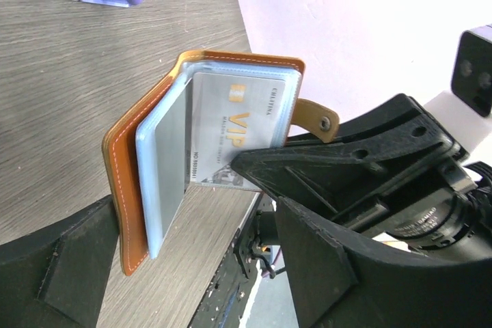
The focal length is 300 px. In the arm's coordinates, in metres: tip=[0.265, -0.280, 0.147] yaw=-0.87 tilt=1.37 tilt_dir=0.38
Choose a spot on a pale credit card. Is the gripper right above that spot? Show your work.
Pale credit card: pixel (236, 100)
Where the gripper would land: (167, 204)
Offset right in the image: about 0.019 m
Offset up in the image: about 0.063 m
Image right, in the arm's axes = (cos(yaw), sin(yaw)) = (cos(-0.87), sin(-0.87)) = (0.645, -0.764)
Image up, in the arm's axes = (-sin(yaw), cos(yaw)) = (0.764, 0.645)
Move = offset right * image right + offset up * image up = 0.019 * (0.645, -0.764) + 0.063 * (0.764, 0.645) = (0.060, 0.026) m
Goal = tip + move = (0.265, -0.280) + (0.060, 0.026) = (0.325, -0.254) m
Length of the move = sqrt(0.060^2 + 0.026^2) = 0.065 m
Lined up (within 0.02 m)? 0.065 >= 0.02, so no
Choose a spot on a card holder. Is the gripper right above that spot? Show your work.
Card holder: pixel (119, 146)
Where the gripper would land: (167, 204)
Offset right in the image: about -0.051 m
Offset up in the image: about 0.013 m
Image right, in the arm's axes = (cos(yaw), sin(yaw)) = (cos(-0.87), sin(-0.87)) = (0.645, -0.764)
Image up, in the arm's axes = (-sin(yaw), cos(yaw)) = (0.764, 0.645)
Move = offset right * image right + offset up * image up = -0.051 * (0.645, -0.764) + 0.013 * (0.764, 0.645) = (-0.023, 0.047) m
Goal = tip + move = (0.265, -0.280) + (-0.023, 0.047) = (0.242, -0.233) m
Length of the move = sqrt((-0.023)^2 + 0.047^2) = 0.052 m
Lined up (within 0.02 m)? 0.052 >= 0.02, so no
